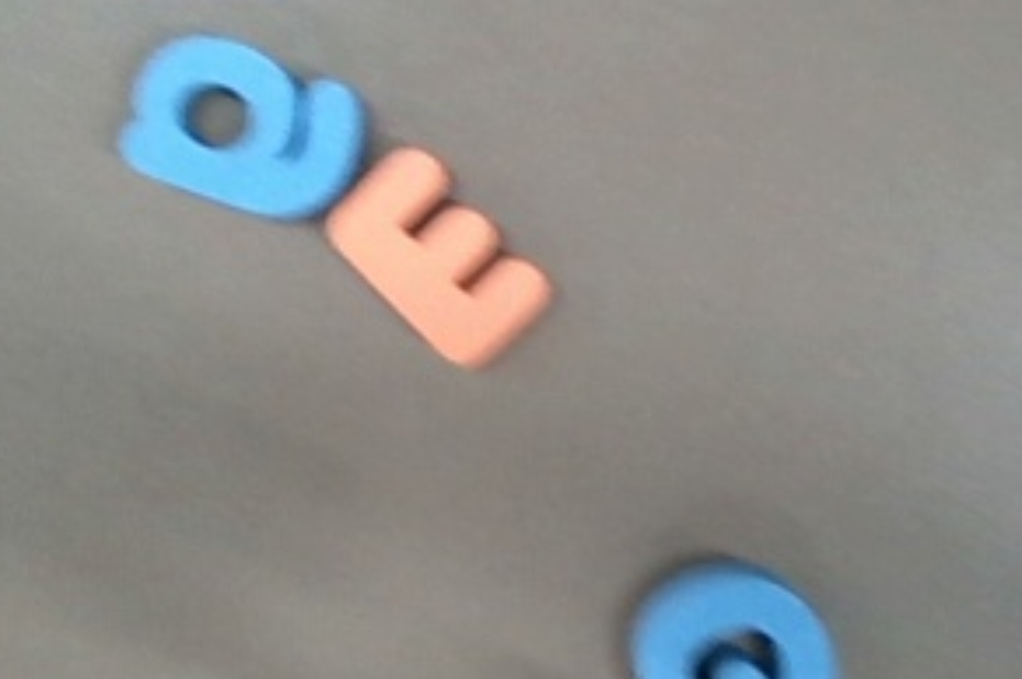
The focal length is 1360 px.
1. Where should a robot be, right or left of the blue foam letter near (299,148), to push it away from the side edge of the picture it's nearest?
left
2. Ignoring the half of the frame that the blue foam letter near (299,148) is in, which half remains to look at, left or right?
right
